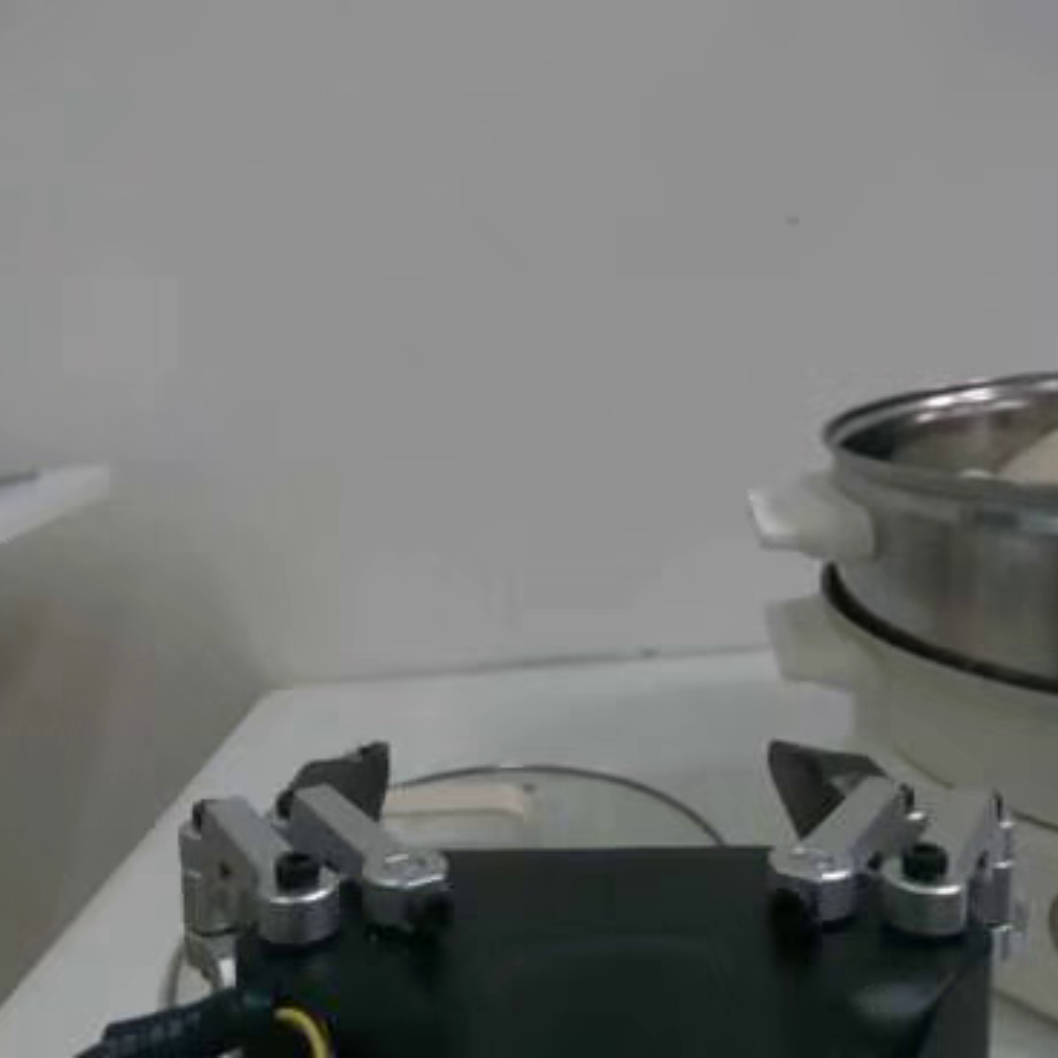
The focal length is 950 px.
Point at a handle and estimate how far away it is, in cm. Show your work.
Location: (815, 524)
Edges: (759, 537), (865, 510)
Size in pixels = √((865 − 759)² + (537 − 510)²) = 109 px
True size ≈ 4.3 cm
Distance from the camera = focal length × true size / size in pixels = 950 × 4.3 / 109 = 37.5 cm
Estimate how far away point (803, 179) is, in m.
0.659
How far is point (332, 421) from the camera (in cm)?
72.5
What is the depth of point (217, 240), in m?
0.693
